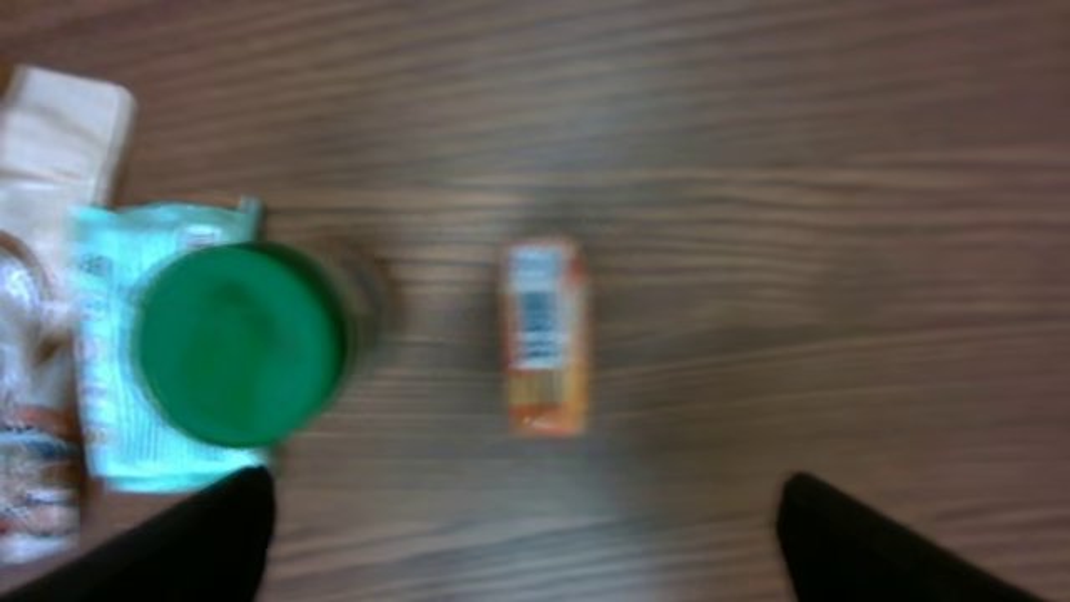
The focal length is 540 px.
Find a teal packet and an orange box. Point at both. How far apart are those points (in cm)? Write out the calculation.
Teal packet: pixel (151, 460), depth ≈ 23.5 cm
Orange box: pixel (544, 286), depth ≈ 19.3 cm
Gap across the image ≈ 18.7 cm
Depth gap = 23.5 - 19.3 = 4.2 cm
Straight-line distance = √(gap across the image² + depth gap²) = √(18.7² + 4.2²) = 19.2 cm
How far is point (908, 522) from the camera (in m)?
0.253
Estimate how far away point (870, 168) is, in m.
0.235
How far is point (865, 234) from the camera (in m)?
0.239
